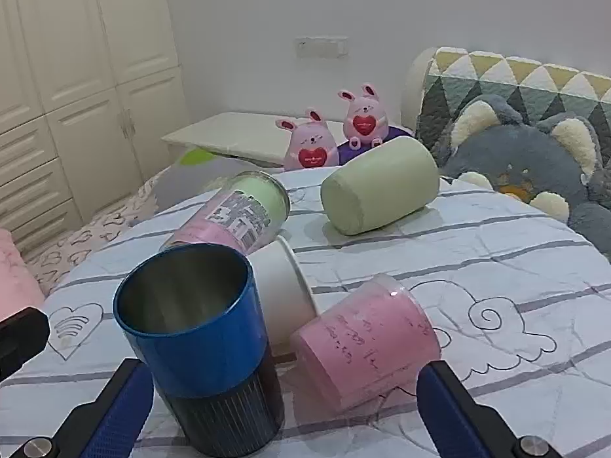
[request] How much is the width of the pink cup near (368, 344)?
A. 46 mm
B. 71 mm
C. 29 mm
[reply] B.
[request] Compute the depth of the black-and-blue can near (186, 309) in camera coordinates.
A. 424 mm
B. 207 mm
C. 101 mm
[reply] B.
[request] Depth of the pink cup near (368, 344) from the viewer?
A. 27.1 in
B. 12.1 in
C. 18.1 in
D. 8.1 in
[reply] D.
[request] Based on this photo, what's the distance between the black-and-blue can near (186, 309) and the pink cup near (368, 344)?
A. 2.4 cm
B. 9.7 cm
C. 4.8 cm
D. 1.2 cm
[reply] B.
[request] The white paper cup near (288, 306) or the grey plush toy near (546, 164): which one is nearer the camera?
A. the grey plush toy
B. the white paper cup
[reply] B.
